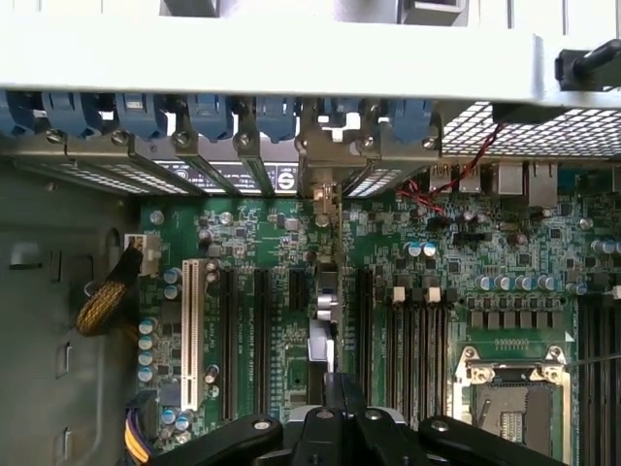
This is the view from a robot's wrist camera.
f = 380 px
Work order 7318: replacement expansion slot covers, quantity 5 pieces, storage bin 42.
How much distance separates the camera from the surface at (91, 276)? (in meters) Return JSON.
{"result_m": 0.191}
From the surface at (91, 276), how far is the silver processor socket at (510, 398)? (in meters) Return JSON.
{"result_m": 0.253}
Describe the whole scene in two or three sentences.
A green motherboard full of slots, connectors and small components sits inside an open metal computer chassis. A row of blue plastic clips and metal slot covers runs along the upper part, and bundled cables are at the left. A black gripper enters from the bottom, with its tip near the middle of the board.
Which is further off, the silver processor socket at (510, 398) or the surface at (134, 431)? Return JSON.
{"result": "silver processor socket at (510, 398)"}
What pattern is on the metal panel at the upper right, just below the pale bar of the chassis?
It has a mesh pattern of many small holes.
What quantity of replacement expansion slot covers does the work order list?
The work order lists 5 pieces.
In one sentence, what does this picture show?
It shows the inside of an open computer case with a green circuit board, seen from above, with a black gripper reaching in from the bottom edge.
